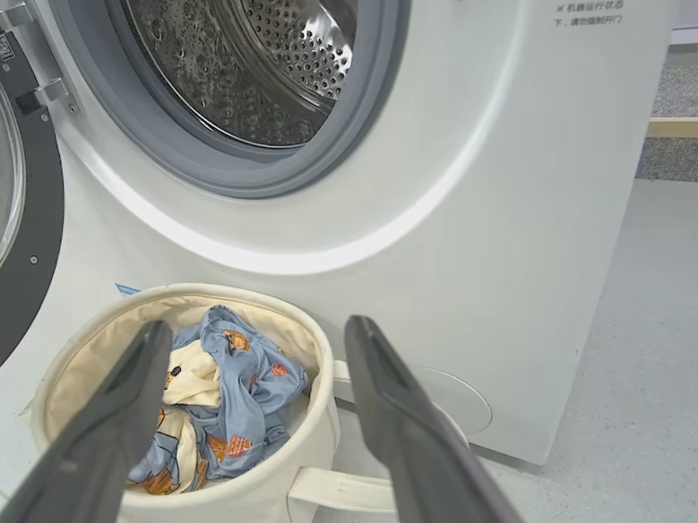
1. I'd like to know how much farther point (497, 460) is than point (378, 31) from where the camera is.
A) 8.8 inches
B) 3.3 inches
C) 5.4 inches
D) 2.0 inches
A
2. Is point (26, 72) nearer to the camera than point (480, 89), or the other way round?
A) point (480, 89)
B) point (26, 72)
A
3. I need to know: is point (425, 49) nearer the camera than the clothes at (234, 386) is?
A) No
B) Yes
B
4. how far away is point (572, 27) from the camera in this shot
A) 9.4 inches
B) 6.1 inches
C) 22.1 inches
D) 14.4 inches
A
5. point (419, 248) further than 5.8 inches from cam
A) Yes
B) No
A
